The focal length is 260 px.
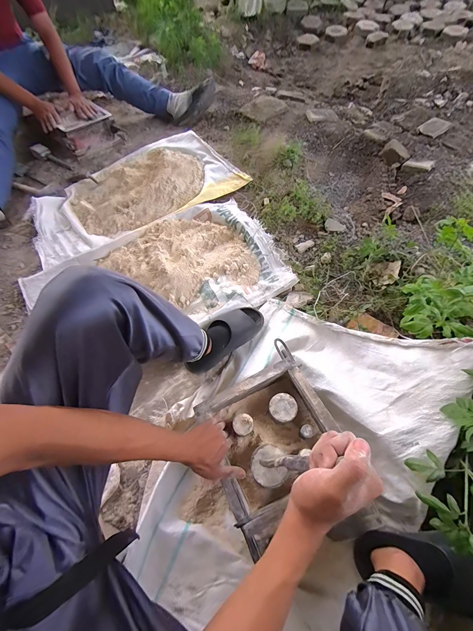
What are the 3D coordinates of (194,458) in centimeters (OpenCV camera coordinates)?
(-6.8, 23.1, 42.8)

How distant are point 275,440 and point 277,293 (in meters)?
0.436

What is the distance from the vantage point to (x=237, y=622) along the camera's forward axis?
22.5 centimetres

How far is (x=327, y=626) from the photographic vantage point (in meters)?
0.473

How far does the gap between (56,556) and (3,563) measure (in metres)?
0.049

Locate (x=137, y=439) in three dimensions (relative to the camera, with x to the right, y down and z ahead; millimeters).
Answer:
(-124, 155, 331)

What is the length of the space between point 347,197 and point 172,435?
1.067m

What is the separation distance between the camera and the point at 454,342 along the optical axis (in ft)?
1.688

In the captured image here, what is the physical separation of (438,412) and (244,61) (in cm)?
269.8

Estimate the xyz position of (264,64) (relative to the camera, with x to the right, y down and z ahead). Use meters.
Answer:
(0.225, -1.988, 2.098)

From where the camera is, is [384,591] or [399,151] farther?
[399,151]

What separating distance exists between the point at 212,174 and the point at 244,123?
383 millimetres

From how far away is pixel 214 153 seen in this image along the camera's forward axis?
116.5cm

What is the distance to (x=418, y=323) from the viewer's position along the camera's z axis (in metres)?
0.433

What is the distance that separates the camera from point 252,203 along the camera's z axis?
1061mm

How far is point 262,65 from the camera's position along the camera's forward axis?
6.897 ft

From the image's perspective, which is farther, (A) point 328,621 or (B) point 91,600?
(A) point 328,621

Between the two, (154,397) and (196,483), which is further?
(154,397)

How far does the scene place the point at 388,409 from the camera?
0.556 metres

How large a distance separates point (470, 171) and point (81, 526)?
4.972ft

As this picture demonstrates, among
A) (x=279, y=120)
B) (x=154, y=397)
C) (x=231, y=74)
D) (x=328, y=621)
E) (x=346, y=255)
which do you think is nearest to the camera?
(x=328, y=621)

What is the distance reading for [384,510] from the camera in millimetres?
548

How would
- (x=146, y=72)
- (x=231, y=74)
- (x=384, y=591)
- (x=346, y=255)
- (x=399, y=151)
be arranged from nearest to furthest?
(x=384, y=591), (x=346, y=255), (x=399, y=151), (x=146, y=72), (x=231, y=74)
